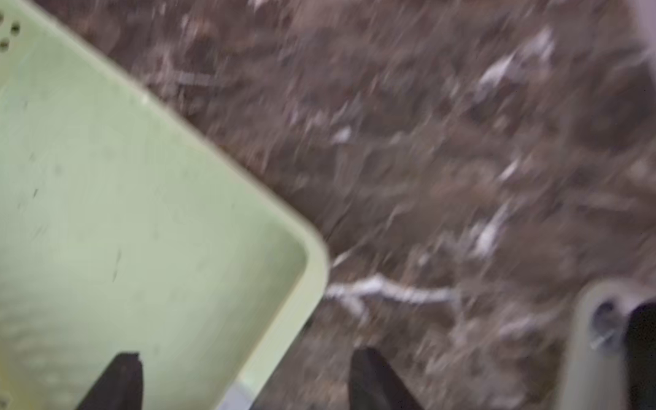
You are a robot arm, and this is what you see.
Query: What distance separates pixel (x=239, y=296) from the camera?
Result: Pixel (x=239, y=296) has a depth from the camera of 10.4 inches.
Query: what is distance of pixel (x=15, y=56) to the camera
Result: Seen from the camera, pixel (x=15, y=56) lies at a depth of 10.7 inches.
Query: Can you tell how far pixel (x=520, y=342) is from the camera?
Result: Along the camera's viewing axis, pixel (x=520, y=342) is 10.1 inches out.
Query: What's the z-distance of pixel (x=329, y=320) from the camera?
Result: From the lens, pixel (x=329, y=320) is about 10.3 inches away.
